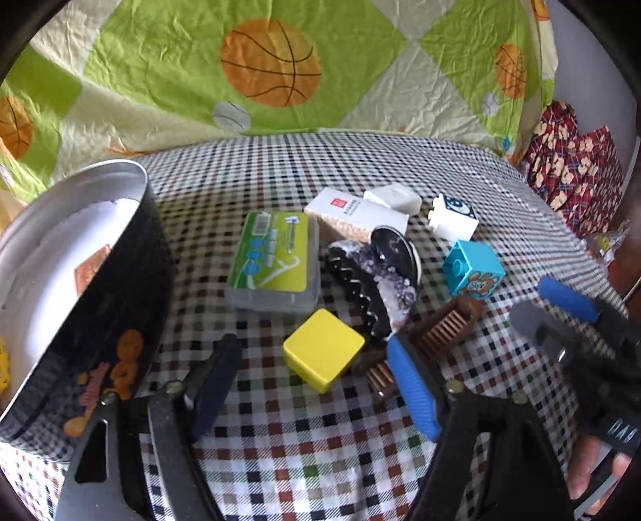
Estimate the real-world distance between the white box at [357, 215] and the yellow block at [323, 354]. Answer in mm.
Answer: 109 millimetres
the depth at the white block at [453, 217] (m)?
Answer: 0.190 metres
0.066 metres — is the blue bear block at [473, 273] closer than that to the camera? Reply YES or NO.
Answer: NO
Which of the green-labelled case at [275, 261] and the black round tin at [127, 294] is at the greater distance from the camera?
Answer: the green-labelled case
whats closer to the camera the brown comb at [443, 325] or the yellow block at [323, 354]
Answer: the yellow block
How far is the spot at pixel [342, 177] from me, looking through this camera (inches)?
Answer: 10.7 inches
